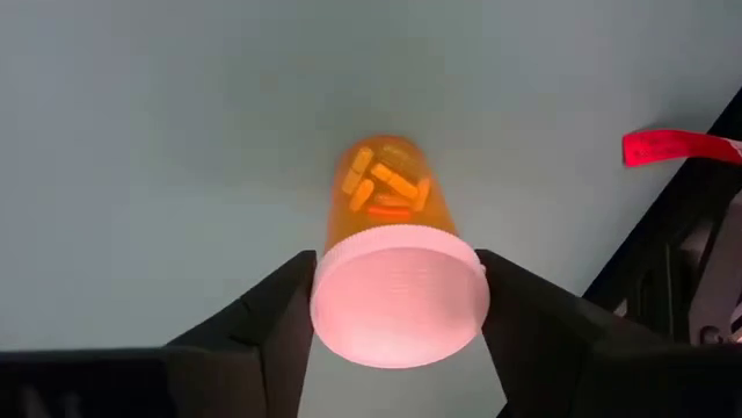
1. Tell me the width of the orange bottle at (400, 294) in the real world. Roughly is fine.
4 cm
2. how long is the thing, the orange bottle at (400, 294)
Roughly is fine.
Roughly 7 cm at its longest.
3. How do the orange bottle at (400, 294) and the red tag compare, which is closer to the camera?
Going with the orange bottle.
